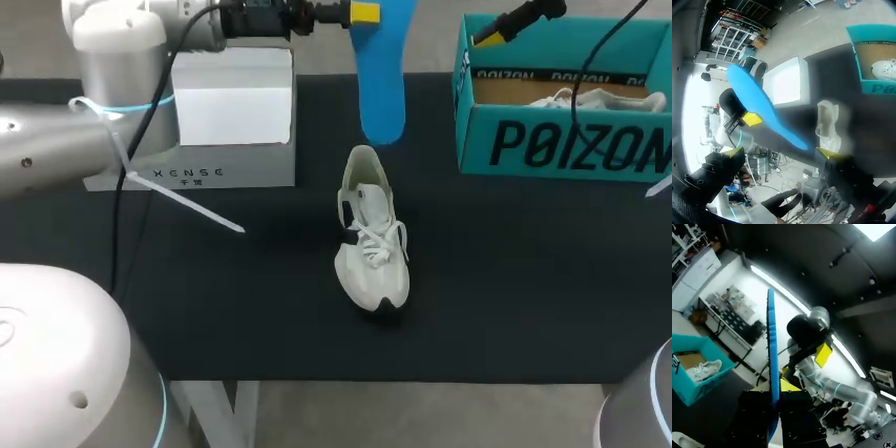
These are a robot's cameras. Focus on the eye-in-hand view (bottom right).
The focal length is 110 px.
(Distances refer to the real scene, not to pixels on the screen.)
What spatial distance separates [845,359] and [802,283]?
3.123 m

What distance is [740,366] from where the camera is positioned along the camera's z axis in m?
2.890

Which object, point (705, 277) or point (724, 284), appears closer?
point (705, 277)

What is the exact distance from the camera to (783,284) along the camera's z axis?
2.796 meters

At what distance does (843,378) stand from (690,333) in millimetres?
5205

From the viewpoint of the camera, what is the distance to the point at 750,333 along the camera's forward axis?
2688mm

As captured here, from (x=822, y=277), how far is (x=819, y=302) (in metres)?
0.834

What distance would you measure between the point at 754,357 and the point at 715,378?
2756mm

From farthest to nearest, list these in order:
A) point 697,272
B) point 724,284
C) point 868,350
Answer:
point 868,350 > point 724,284 > point 697,272

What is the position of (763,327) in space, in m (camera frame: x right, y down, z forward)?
(-0.530, -0.231, 2.737)

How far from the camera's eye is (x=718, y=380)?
0.466 meters

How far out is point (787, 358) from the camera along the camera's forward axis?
3.167m

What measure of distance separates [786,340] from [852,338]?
235.0cm

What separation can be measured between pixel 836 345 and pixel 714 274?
4512 millimetres

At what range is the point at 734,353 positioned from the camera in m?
2.989

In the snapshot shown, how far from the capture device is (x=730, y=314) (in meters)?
2.596

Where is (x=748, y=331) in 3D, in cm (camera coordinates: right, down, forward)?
(-92.6, -11.6, 267.8)

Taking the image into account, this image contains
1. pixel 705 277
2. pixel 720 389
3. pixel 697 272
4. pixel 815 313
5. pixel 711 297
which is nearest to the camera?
pixel 815 313

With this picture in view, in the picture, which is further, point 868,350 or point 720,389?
point 868,350

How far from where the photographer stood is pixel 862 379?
146.25 inches

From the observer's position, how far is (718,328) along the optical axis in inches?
110.94

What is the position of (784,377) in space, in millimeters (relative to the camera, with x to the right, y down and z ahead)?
(2, 92, 226)

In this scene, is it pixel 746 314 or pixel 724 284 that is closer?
pixel 746 314
